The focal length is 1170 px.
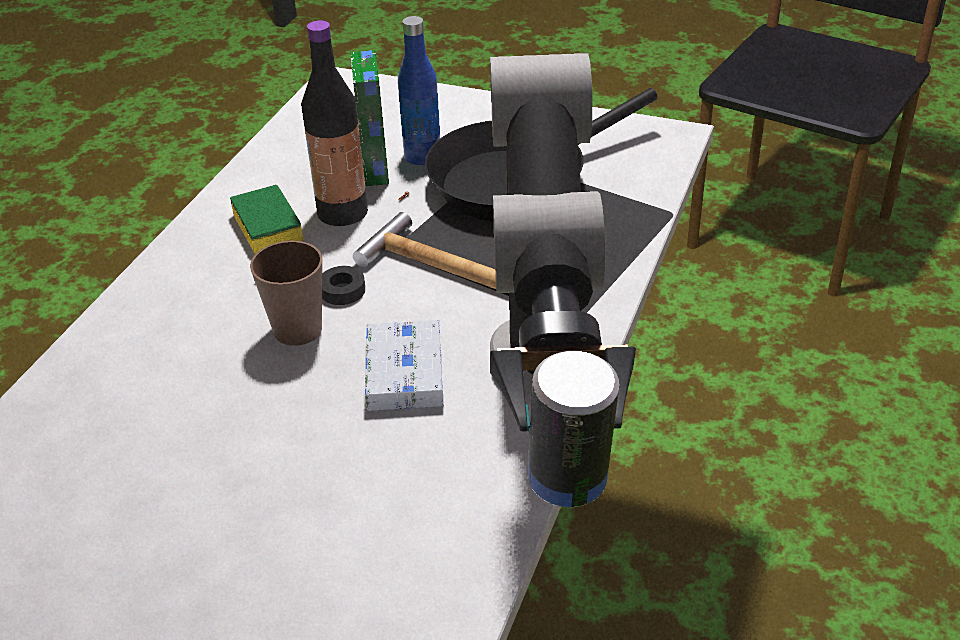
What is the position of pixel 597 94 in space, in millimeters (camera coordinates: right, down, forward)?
(369, -707, 3669)

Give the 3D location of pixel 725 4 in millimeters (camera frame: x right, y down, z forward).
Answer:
(866, -1113, 4128)

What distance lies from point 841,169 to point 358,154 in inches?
79.72

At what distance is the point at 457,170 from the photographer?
5.985 ft

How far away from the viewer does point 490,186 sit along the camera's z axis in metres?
1.787

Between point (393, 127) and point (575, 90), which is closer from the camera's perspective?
point (575, 90)

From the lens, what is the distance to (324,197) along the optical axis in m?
1.699

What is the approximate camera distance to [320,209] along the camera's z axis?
5.651 ft

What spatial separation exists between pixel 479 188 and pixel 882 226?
1682 mm

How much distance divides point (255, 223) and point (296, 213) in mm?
91

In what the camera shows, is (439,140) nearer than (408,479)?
No

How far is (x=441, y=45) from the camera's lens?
395.8cm

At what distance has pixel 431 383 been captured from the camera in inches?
55.89

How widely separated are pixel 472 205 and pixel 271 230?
0.951 feet

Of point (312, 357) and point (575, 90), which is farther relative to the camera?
point (312, 357)

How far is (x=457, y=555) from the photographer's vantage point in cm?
125.3

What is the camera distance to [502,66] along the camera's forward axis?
1.160 metres
